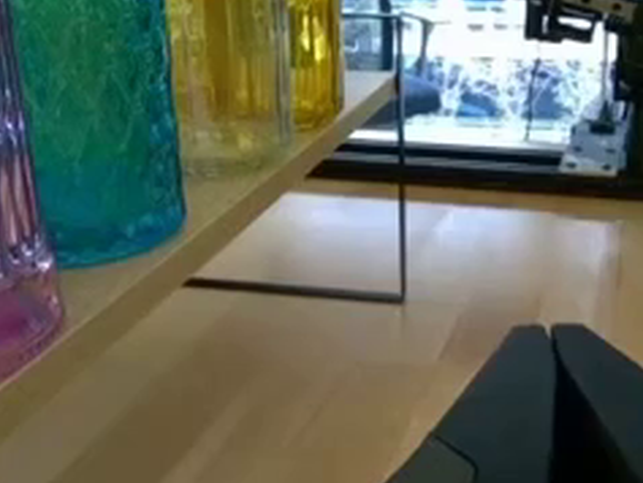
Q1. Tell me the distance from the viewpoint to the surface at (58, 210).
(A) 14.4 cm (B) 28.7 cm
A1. B

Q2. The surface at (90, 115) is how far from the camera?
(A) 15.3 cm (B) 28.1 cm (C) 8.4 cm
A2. B

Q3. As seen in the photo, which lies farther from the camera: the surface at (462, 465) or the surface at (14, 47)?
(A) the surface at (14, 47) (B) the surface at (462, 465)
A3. A

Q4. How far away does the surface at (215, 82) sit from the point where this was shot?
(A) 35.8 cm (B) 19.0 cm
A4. A

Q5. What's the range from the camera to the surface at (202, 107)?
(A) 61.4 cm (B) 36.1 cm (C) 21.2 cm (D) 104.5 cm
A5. B

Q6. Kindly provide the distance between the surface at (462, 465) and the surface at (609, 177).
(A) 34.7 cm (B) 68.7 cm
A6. B

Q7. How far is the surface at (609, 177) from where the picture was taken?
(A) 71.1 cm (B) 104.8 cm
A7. A

